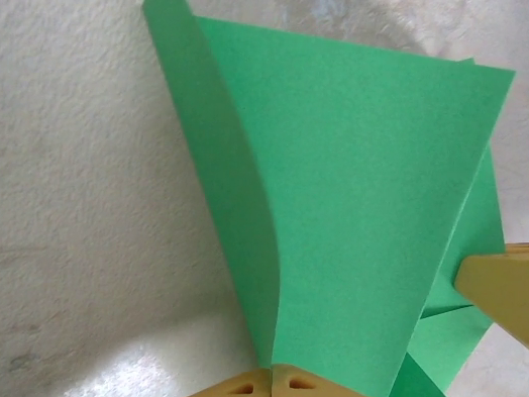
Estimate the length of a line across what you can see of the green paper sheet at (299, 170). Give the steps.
Real span ≈ 9.3 cm
Edge pixels: (259, 358), (328, 40)
Apparent span = √((328 - 259)² + (358 - 40)²) = 325 px
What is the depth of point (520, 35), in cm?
21.0
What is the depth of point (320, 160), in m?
0.103
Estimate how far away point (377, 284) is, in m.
0.114
